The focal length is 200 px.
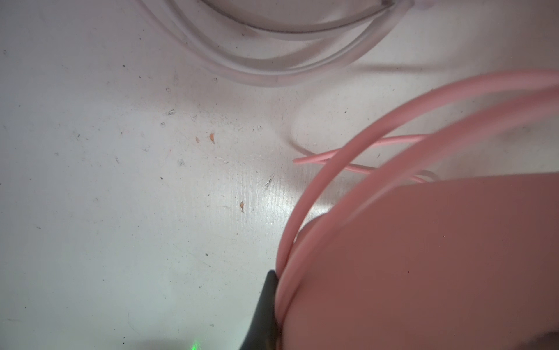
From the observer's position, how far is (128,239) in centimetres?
19.5

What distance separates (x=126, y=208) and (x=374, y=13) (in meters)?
0.25

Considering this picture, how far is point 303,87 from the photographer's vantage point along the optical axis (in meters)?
0.15

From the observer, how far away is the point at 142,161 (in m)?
0.17

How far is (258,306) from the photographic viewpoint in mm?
71

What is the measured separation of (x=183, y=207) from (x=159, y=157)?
48 mm

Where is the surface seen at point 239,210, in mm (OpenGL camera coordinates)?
(-39, -34, -185)

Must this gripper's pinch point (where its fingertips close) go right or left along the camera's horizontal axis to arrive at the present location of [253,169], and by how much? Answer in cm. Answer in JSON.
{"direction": "left", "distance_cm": 2.3}

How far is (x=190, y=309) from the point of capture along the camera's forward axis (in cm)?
23.2

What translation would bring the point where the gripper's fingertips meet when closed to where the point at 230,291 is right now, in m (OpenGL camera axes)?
(-0.057, -0.077, -0.129)

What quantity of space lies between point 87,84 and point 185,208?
0.374ft

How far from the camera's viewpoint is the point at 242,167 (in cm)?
17.0

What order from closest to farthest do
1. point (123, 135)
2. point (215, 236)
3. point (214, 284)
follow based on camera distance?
point (123, 135) → point (215, 236) → point (214, 284)

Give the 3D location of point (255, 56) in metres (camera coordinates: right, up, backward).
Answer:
(-0.018, 0.077, -0.140)

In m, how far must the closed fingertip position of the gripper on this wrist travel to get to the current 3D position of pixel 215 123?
0.12

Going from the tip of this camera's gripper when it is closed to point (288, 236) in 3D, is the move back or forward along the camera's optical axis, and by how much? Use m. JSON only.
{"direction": "back", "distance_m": 0.028}

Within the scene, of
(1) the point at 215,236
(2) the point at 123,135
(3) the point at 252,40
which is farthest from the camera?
(1) the point at 215,236

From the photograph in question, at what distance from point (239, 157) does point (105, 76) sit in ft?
0.36

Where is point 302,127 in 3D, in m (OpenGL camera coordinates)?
(0.018, 0.034, -0.159)

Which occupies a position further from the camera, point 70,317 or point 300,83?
point 70,317

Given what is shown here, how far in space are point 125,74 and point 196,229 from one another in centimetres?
13.2

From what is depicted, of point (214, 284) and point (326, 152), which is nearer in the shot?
point (326, 152)

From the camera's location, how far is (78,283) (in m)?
0.21

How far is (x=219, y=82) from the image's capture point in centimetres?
14.6

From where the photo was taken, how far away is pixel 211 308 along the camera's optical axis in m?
0.23

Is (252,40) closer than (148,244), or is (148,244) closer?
(252,40)
